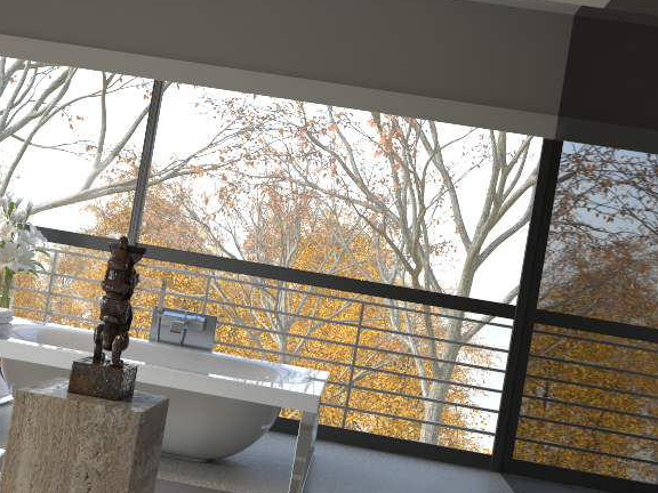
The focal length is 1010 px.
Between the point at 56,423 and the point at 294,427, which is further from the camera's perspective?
the point at 294,427

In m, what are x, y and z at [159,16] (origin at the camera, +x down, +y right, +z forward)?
(-1.55, -1.14, 6.76)

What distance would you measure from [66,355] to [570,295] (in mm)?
2566

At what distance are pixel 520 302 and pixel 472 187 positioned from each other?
2205 millimetres

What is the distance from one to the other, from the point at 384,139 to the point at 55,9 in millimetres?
9713

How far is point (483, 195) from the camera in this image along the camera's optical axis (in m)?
8.69

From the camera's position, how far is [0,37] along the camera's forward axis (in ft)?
22.2

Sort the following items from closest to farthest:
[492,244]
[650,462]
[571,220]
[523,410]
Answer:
[650,462] < [571,220] < [523,410] < [492,244]

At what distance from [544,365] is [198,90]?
14.3 ft

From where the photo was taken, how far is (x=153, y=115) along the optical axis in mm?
6733

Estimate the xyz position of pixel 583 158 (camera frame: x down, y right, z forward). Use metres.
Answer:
(-0.48, 1.37, 5.58)

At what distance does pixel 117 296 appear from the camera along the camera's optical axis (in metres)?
2.32

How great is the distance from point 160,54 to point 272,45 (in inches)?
29.7

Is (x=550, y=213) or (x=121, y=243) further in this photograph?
(x=550, y=213)

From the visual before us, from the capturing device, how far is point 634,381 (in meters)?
3.87

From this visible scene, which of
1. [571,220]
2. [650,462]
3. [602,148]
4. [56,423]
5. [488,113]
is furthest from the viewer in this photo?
[488,113]

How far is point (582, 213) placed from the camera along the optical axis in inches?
211

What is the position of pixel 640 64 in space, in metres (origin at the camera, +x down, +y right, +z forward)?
(-0.82, 1.39, 4.63)

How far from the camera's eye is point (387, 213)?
19957 mm

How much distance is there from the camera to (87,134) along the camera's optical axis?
877cm

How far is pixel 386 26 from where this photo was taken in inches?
264

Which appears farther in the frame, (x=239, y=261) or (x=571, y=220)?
(x=239, y=261)

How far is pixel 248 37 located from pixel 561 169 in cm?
221
